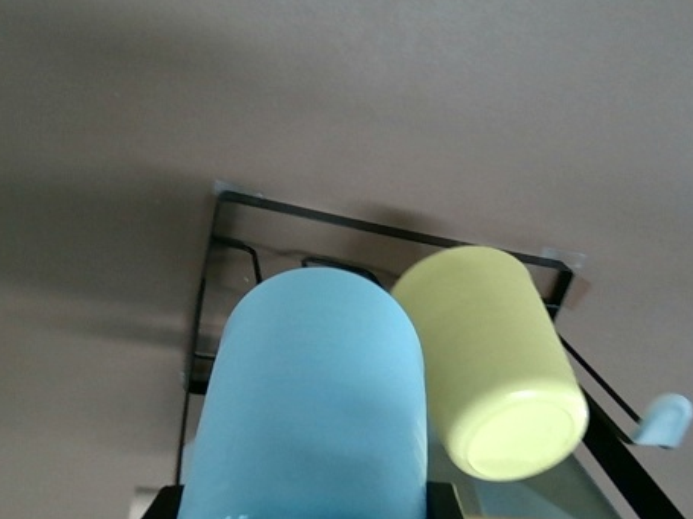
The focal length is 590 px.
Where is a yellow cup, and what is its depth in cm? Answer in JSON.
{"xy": [509, 410], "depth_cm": 23.1}
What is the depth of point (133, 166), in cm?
31.7
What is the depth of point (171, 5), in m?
0.29
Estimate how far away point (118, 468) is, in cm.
40.5
